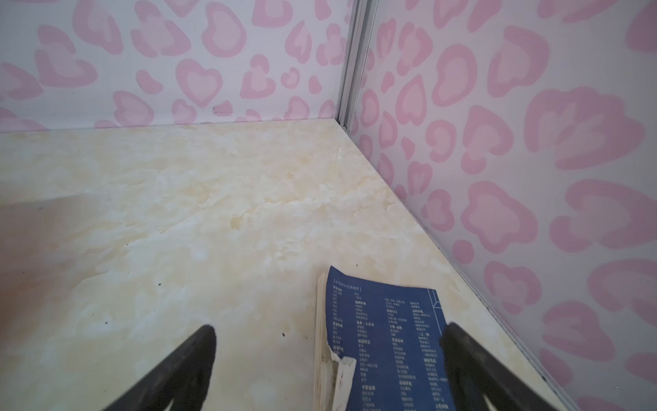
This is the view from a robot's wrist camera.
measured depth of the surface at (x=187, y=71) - 39.7 centimetres.
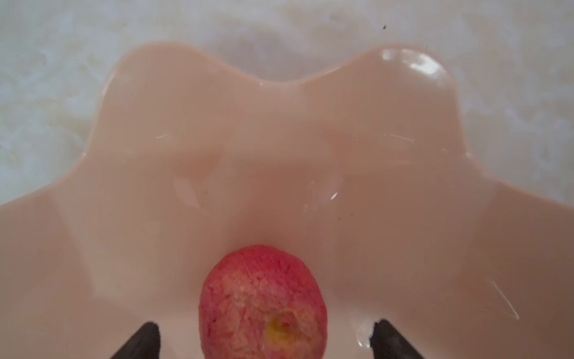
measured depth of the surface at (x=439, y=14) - 19.0 centimetres.
